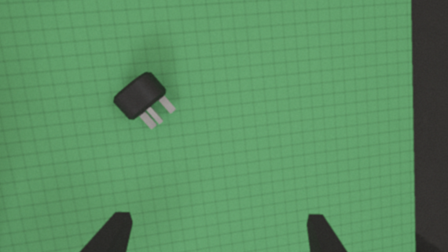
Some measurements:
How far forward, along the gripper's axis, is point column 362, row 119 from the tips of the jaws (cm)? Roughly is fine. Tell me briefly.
16 centimetres forward.

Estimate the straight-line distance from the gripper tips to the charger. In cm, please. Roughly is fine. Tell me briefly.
Something like 14 centimetres.

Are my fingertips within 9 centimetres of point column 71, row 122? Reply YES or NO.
NO

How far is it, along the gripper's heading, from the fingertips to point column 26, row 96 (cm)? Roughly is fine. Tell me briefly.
About 13 centimetres, forward only.

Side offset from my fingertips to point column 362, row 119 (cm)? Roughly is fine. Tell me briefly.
Best guess: 13 centimetres to the right.

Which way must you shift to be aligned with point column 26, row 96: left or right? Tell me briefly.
Left, that's it.

